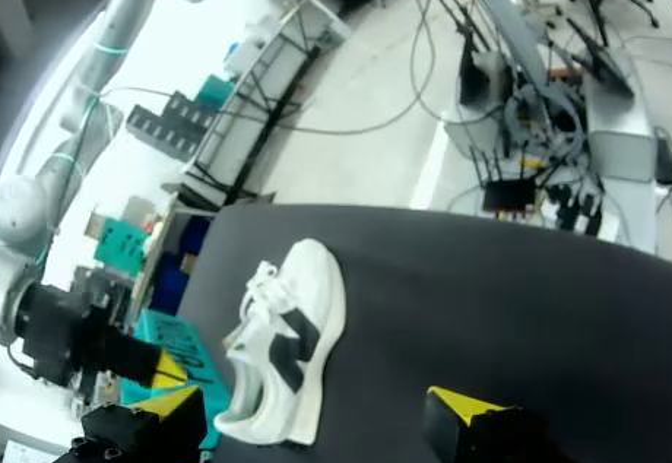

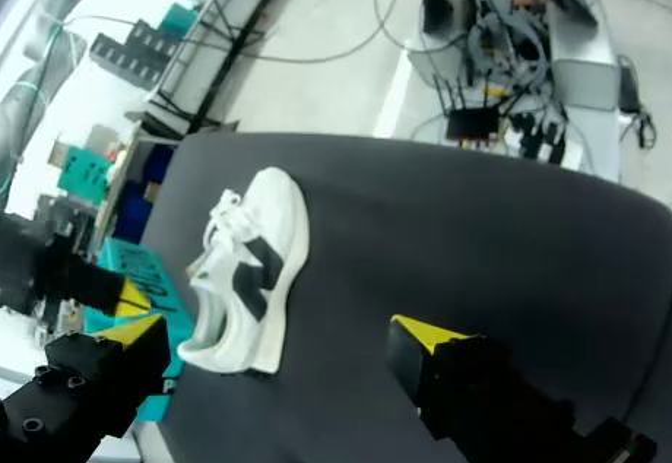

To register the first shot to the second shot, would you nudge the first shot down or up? Up.
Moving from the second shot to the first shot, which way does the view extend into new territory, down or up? Up.
